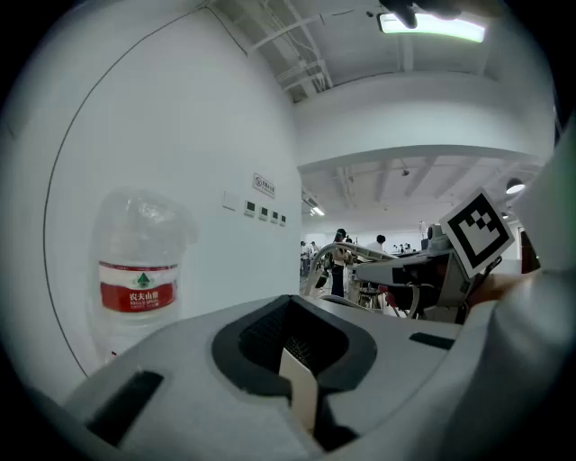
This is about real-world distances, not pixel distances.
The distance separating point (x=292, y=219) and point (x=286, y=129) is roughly 1.07 meters.
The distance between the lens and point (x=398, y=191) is 3.86 meters.
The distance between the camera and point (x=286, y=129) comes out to 1.38 meters.
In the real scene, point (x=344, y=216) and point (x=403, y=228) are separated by 2.46 meters, point to point.
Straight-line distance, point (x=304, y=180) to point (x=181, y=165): 4.07 meters.
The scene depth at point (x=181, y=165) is 0.47 meters.
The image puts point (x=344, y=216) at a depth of 5.35 meters.
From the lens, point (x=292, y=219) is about 1.35 meters away.
